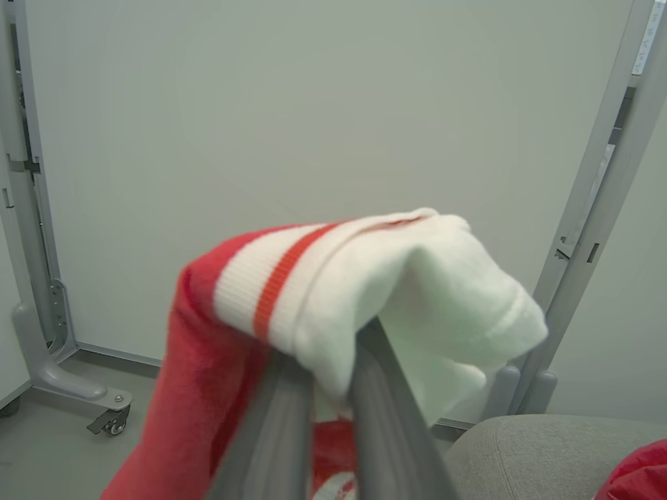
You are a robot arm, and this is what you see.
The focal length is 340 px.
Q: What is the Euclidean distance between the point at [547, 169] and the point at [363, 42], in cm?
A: Roughly 34.7cm
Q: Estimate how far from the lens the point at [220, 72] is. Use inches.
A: Roughly 20.9in
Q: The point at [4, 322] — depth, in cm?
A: Roughly 56.9cm
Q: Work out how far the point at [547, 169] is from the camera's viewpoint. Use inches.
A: Roughly 21.3in
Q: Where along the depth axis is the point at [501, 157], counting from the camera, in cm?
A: Roughly 54.2cm
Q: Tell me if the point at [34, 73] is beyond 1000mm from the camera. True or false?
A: False
